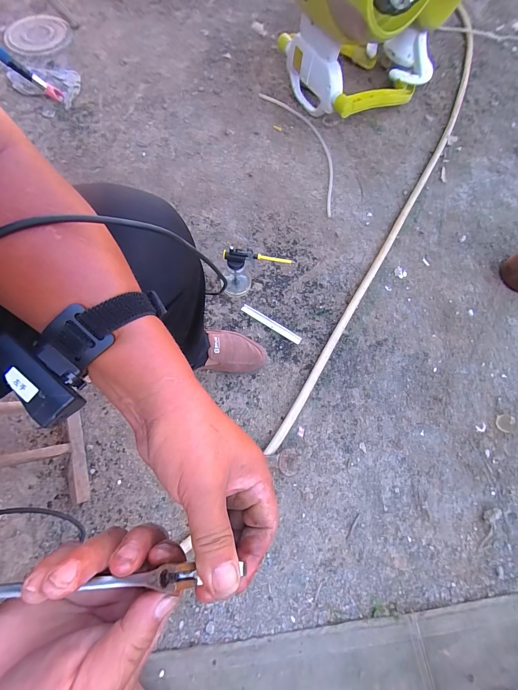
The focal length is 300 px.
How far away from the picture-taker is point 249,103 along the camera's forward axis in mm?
1054

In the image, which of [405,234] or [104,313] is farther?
[405,234]

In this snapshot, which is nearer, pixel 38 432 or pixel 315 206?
pixel 38 432

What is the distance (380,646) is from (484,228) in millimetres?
1000

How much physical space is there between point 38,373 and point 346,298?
709 mm

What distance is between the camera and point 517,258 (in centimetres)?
73.5

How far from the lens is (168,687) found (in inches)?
19.64

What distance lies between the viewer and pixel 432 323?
756mm

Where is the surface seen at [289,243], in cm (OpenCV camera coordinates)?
(8.9, -29.1, 85.2)

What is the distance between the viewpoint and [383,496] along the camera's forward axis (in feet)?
2.08

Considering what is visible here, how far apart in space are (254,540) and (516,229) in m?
1.04

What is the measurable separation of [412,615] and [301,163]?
1156 millimetres

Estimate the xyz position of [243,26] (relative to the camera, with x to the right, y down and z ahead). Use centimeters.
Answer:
(-6.5, -137.0, 127.6)

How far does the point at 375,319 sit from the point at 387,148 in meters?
0.57

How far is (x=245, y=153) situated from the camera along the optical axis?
977mm

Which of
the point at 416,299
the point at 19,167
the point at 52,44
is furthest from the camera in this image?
the point at 52,44

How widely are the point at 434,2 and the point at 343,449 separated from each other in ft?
3.48

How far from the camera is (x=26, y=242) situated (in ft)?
0.65

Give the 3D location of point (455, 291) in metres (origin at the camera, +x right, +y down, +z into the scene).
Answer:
(0.516, -0.141, 0.778)

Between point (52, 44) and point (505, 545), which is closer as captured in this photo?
point (505, 545)

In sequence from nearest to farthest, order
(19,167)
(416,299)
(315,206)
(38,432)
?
(19,167) → (38,432) → (416,299) → (315,206)

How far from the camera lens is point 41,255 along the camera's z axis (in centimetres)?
20.1

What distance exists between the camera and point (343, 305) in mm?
780
